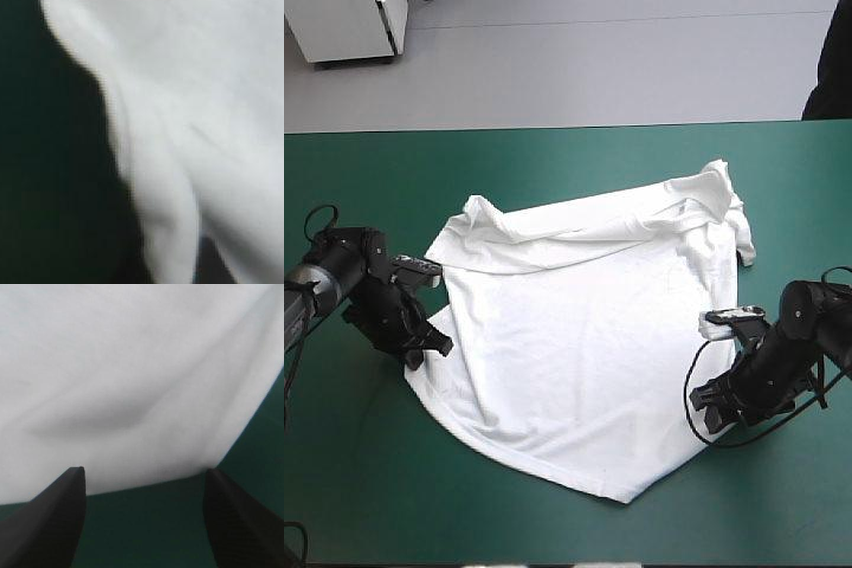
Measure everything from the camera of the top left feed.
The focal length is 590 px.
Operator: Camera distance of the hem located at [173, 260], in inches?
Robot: Roughly 4 inches.
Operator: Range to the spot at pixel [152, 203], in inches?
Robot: Roughly 4 inches.
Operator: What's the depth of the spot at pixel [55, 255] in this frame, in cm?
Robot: Roughly 11 centimetres.
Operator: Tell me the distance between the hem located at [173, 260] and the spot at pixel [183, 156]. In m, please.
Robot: Roughly 0.02 metres.
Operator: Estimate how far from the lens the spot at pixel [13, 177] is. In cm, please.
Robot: Roughly 11 centimetres.
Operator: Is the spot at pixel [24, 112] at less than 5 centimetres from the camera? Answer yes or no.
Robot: No.
